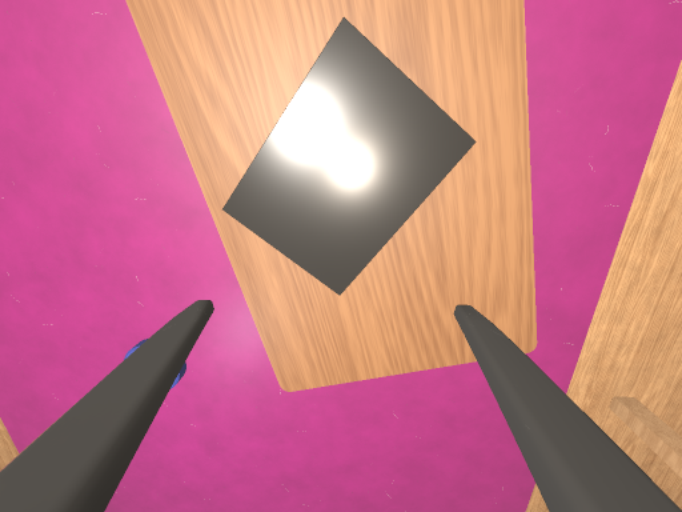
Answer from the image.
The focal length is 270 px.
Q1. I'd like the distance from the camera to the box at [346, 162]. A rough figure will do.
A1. 12in.

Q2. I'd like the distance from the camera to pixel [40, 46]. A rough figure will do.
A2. 12in.

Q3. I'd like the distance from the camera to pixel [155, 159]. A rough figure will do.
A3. 14in.

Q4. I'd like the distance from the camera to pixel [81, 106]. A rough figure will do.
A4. 13in.

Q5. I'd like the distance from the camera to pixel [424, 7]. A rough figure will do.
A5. 11in.

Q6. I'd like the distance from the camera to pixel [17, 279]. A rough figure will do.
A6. 16in.

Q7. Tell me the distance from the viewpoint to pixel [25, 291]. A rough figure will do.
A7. 17in.

